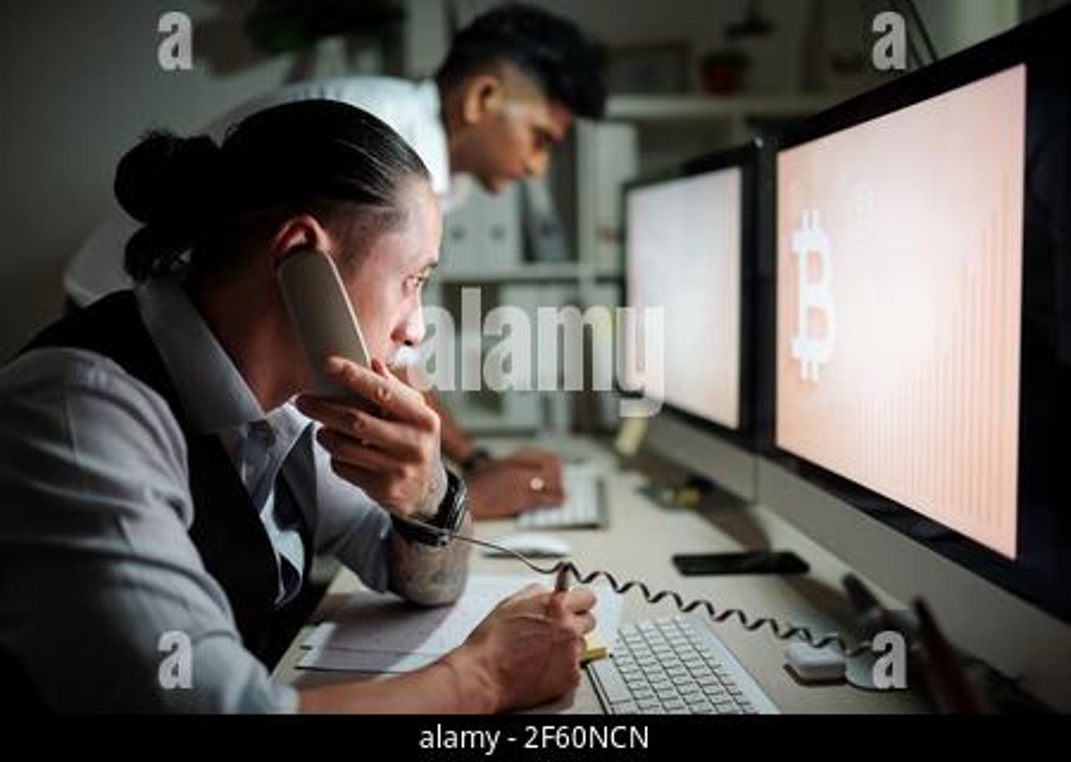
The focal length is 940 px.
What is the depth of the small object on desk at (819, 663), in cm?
83.0
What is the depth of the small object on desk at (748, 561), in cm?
116.8
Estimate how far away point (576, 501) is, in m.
1.430
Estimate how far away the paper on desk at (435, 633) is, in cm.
96.6
